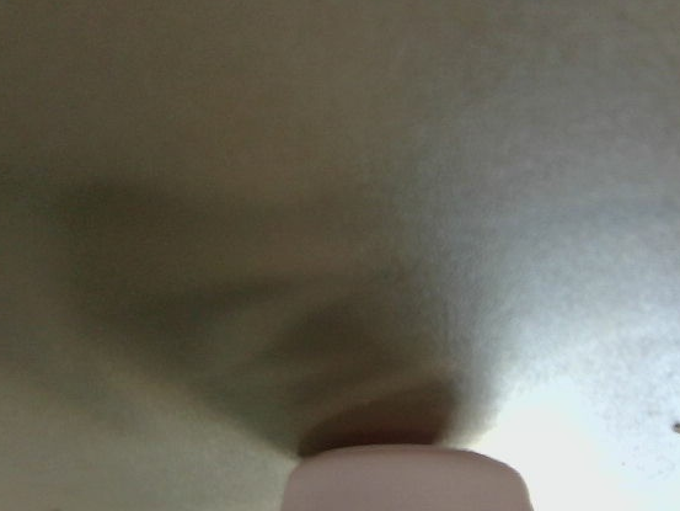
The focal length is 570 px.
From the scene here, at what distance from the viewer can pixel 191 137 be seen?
62 mm

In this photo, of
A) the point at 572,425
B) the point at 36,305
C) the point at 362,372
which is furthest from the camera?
the point at 572,425

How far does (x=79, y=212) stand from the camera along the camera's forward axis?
0.070 metres

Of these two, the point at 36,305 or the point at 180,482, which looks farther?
the point at 180,482

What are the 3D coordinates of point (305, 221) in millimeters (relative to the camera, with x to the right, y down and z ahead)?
(-4, -4, 74)

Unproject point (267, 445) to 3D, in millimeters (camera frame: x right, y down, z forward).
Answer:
(-17, 46, 137)

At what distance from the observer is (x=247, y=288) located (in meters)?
0.085

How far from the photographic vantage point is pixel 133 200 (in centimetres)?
6.9

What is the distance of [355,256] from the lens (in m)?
0.081

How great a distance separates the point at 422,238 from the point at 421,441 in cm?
8.1

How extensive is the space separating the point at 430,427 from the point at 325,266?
7.0 centimetres

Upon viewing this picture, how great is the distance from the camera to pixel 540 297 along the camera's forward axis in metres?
0.093

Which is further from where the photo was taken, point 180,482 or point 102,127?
point 180,482

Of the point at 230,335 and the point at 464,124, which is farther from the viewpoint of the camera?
the point at 230,335

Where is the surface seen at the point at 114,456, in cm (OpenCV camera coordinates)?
(-5.4, 4.8, 13.6)

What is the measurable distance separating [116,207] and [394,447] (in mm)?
81

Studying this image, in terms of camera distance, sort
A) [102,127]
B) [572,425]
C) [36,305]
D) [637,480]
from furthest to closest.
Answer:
1. [637,480]
2. [572,425]
3. [36,305]
4. [102,127]

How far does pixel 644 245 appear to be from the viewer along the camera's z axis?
8.3cm

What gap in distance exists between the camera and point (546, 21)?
0.054 m

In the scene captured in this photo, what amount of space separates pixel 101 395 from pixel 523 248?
3.25 inches

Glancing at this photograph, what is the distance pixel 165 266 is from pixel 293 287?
0.74 inches

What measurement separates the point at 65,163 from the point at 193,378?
55 millimetres

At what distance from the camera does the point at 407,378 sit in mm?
113
